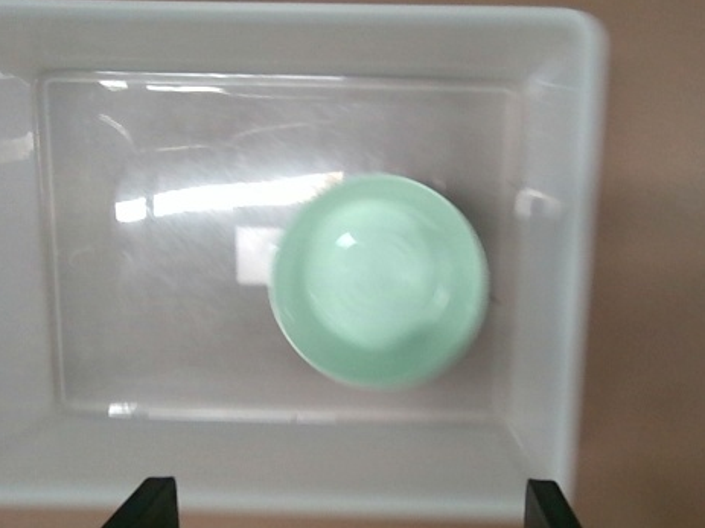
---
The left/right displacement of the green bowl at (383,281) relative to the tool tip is 6 mm right.
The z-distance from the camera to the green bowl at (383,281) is 374 mm.
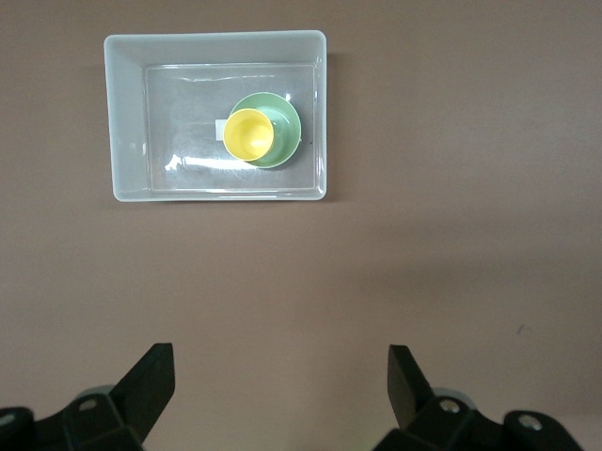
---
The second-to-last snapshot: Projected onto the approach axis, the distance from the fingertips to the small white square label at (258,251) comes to 213 mm.
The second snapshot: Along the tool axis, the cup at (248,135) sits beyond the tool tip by 408 mm.
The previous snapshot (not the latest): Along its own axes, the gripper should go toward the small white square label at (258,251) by 72 mm left and 69 mm up.
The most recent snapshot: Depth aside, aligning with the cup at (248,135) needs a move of 75 mm left and 170 mm up.
